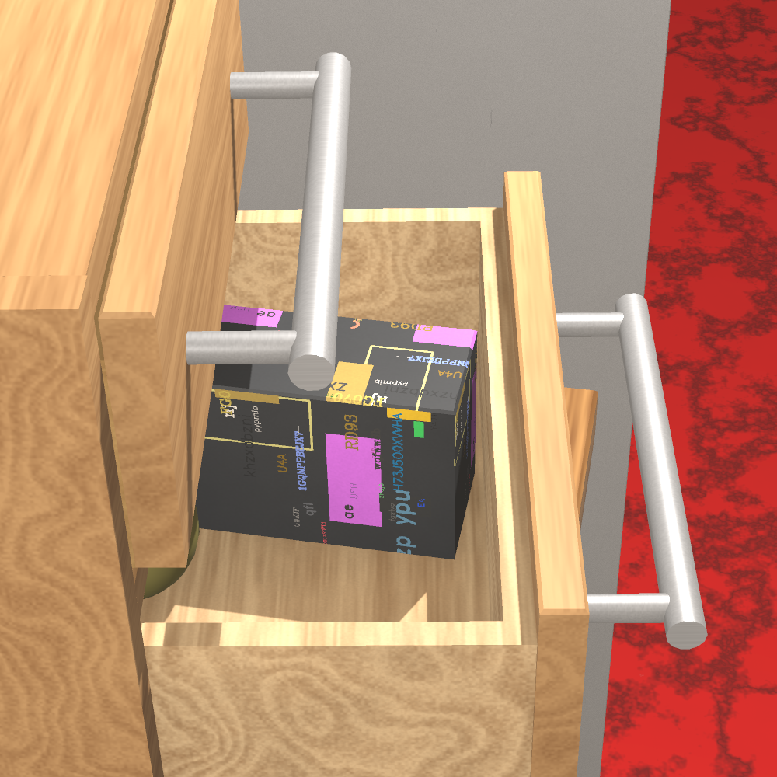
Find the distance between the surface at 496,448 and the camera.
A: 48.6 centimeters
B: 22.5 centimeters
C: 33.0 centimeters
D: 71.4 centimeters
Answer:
A
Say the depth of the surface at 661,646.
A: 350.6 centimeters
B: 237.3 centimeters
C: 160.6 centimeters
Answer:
C
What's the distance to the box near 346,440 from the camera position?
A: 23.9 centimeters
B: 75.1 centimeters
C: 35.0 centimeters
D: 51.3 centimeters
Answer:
D
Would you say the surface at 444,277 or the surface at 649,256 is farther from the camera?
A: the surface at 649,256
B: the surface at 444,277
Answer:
A
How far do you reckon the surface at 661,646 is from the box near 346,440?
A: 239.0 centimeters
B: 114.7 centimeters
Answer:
B
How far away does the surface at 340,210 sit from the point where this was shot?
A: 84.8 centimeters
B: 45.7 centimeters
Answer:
B
